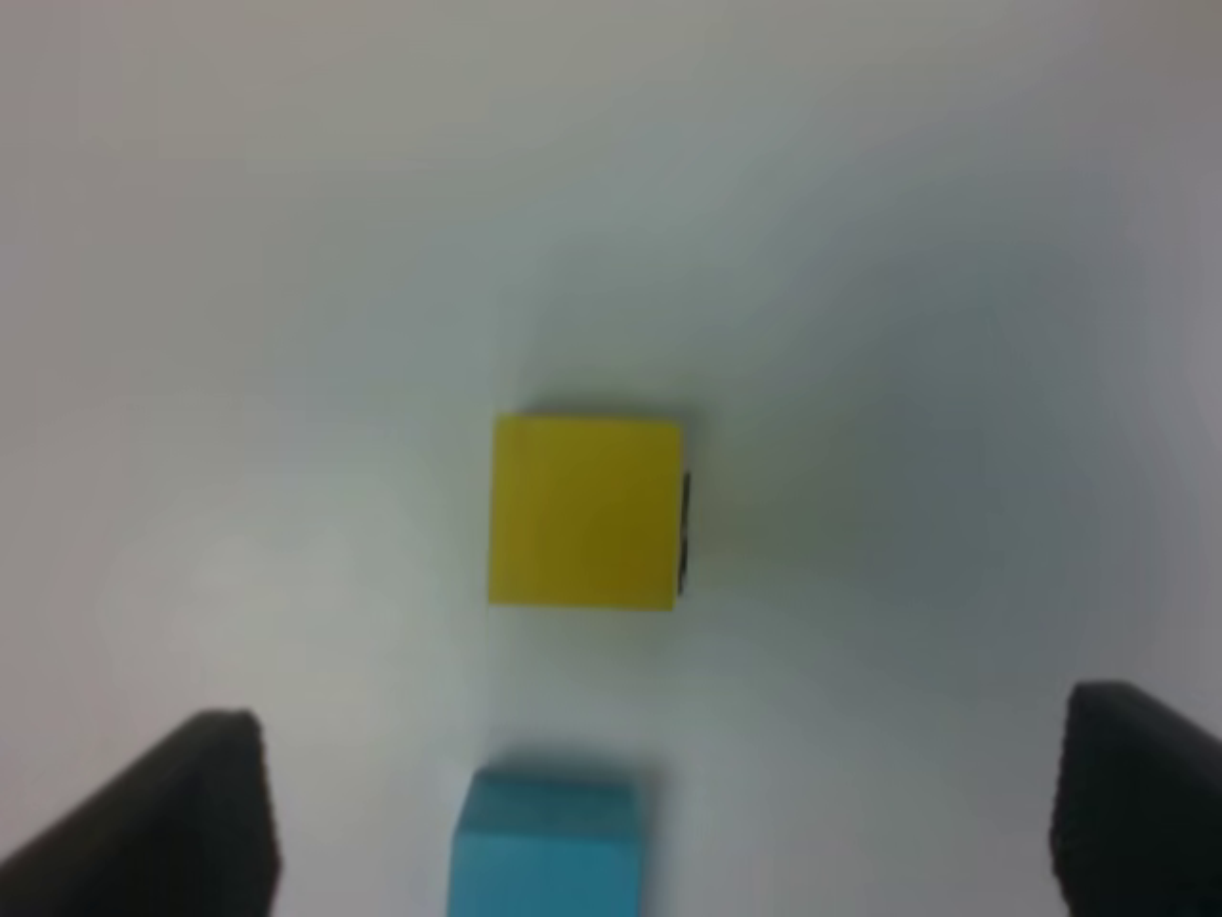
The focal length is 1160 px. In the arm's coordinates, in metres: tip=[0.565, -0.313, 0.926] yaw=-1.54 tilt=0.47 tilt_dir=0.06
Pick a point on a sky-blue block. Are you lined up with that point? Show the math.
Sky-blue block: pixel (545, 849)
Spot straight below the gripper: (610, 630)
Error right in the picture ≈ -0.014 m
Error up in the picture ≈ -0.043 m
Picture right, in the arm's axes = (cos(yaw), sin(yaw)) = (cos(-1.54), sin(-1.54)) = (0.031, -1.000)
Picture up, in the arm's axes = (-sin(yaw), cos(yaw)) = (1.000, 0.031)
Move = error right × picture right + error up × picture up = -0.014 × (0.031, -1.000) + (-0.043) × (1.000, 0.031) = (-0.043, 0.013) m
Goal = tip + move = (0.565, -0.313) + (-0.043, 0.013) = (0.522, -0.300) m
Length of the move = √((-0.043)² + 0.013²) = 0.045 m
Lined up (within 0.02 m)? 0.045 ≥ 0.02, so no
